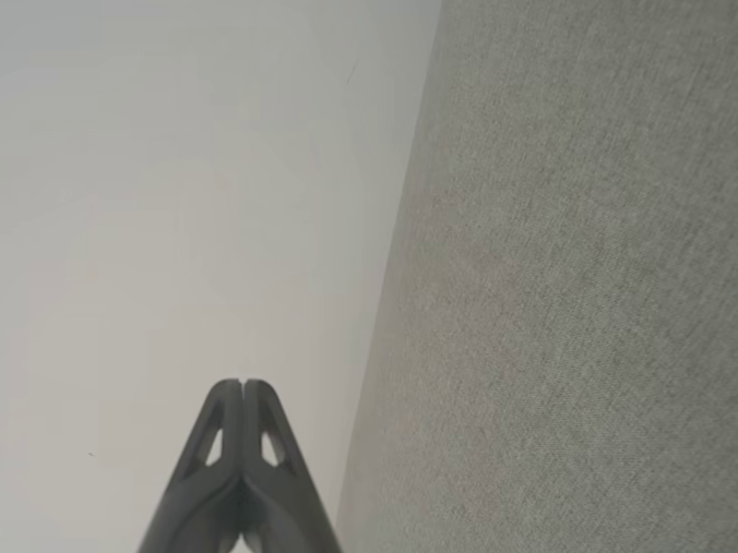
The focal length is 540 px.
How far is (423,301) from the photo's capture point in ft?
1.113

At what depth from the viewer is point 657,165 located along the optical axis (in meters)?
0.174

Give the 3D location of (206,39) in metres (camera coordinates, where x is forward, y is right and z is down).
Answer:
(0.435, -0.133, -0.198)

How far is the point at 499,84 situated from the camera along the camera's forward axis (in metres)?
0.262

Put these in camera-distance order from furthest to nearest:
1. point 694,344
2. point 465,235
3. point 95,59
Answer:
point 95,59, point 465,235, point 694,344

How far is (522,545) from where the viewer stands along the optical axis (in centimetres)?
23.4

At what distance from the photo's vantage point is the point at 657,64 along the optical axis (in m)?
0.175

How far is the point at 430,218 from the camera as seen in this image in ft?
1.105

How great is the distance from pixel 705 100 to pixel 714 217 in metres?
0.030

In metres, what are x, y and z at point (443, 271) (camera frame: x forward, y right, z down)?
(0.311, 0.039, -0.003)

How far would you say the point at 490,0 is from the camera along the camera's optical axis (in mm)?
275

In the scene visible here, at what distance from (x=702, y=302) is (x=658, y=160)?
4.2cm

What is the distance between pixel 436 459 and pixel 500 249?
129 millimetres

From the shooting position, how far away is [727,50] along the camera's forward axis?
0.155 meters

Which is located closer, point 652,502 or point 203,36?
point 652,502

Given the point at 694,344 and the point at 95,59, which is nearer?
the point at 694,344

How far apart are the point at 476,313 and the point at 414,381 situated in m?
0.091

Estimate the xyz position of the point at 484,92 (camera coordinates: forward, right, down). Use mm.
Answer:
(276, 52, -87)

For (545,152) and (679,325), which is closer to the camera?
(679,325)

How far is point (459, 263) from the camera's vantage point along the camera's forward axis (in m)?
0.292

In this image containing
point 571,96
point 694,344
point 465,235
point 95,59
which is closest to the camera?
point 694,344

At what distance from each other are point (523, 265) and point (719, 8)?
105 mm

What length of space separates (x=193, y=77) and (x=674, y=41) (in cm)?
36.9
